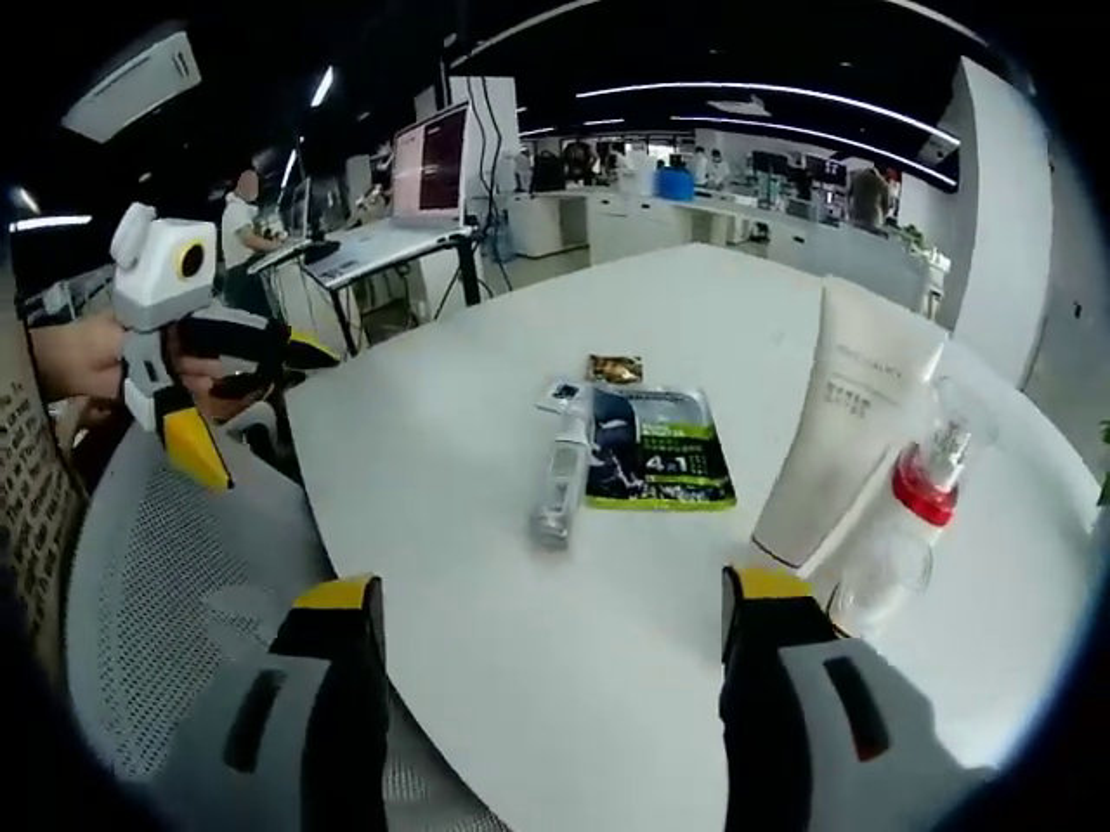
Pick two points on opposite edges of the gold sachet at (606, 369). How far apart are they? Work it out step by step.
Actual span ≈ 6.3 cm
Edges: (586, 368), (642, 371)
Span in pixels = √((642 - 586)² + (371 - 368)²) = 56 px
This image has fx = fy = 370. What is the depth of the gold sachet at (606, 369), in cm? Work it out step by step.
Distance = focal length · actual span / span in pixels = 370 · 6.3 / 56 = 41.6 cm
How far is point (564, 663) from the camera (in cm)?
17.1
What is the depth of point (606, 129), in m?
4.24
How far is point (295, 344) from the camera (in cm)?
22.1
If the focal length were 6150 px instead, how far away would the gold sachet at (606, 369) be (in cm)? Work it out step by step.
Distance = focal length · actual span / span in pixels = 6150 · 6.3 / 56 = 691.9 cm
